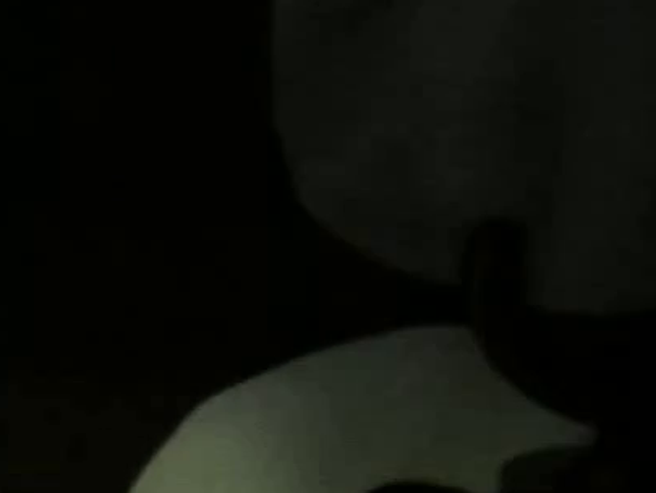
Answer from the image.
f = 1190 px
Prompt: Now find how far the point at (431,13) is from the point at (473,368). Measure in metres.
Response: Approximately 0.052m

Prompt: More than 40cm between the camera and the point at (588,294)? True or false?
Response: False

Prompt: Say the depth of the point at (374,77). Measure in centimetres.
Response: Approximately 15.0cm

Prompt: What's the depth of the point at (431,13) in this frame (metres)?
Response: Approximately 0.145m

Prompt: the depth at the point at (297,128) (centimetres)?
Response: Approximately 15.5cm

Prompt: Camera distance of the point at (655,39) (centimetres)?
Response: Approximately 14.3cm

